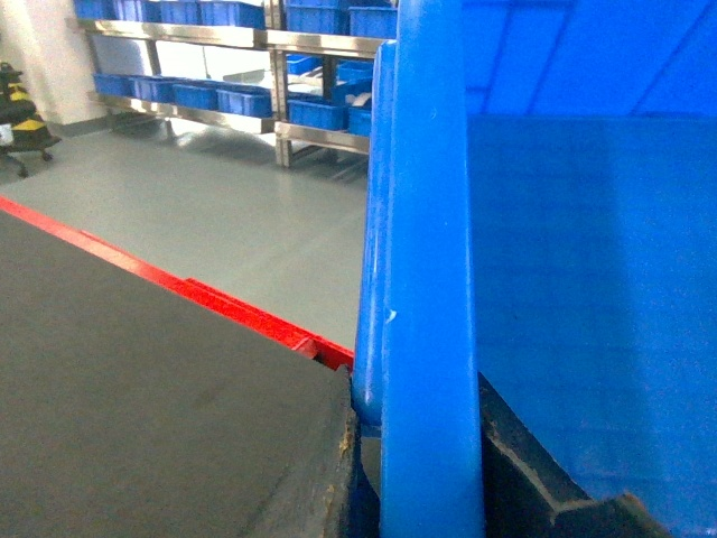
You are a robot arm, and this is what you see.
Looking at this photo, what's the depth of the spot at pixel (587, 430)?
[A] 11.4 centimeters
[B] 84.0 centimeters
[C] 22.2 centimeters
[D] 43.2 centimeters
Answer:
[C]
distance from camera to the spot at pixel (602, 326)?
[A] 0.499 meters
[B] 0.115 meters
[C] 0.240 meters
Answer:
[C]
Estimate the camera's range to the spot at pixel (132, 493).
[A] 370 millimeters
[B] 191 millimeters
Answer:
[A]
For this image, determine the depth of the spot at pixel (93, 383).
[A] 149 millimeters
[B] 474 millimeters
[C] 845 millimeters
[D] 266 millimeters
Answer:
[B]
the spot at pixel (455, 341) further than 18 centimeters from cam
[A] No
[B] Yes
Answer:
[A]
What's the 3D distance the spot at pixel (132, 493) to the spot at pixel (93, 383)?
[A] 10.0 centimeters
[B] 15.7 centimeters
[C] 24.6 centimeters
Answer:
[B]
